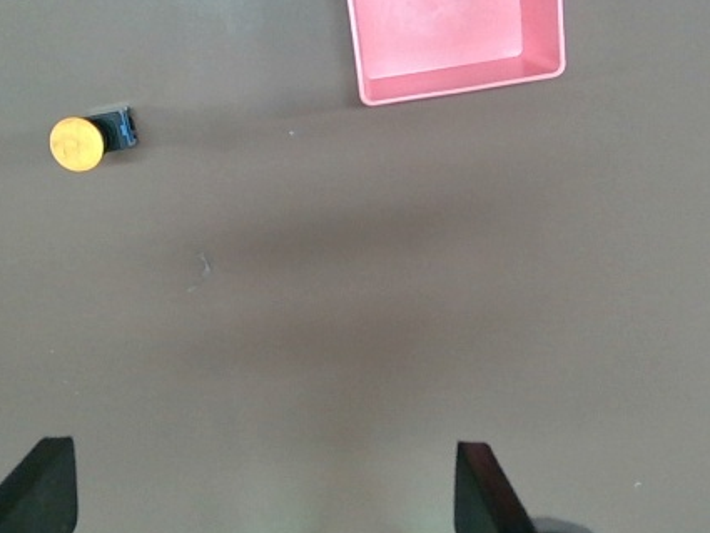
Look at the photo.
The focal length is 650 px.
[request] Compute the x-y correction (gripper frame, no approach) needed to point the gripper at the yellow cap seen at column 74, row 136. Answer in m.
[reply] left 0.157 m, up 0.087 m
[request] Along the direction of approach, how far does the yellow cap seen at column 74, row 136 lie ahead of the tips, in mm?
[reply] ~306 mm
